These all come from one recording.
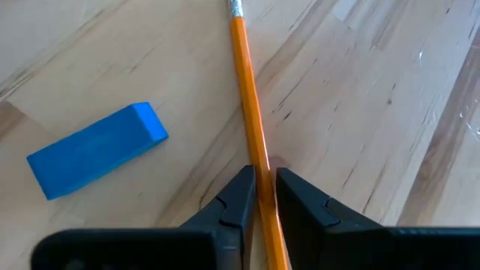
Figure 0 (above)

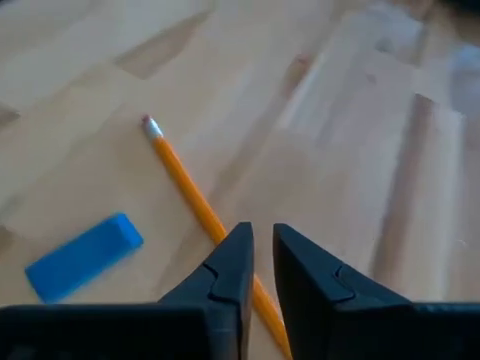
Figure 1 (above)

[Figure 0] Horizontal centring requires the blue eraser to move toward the right.
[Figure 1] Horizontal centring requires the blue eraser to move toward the right.
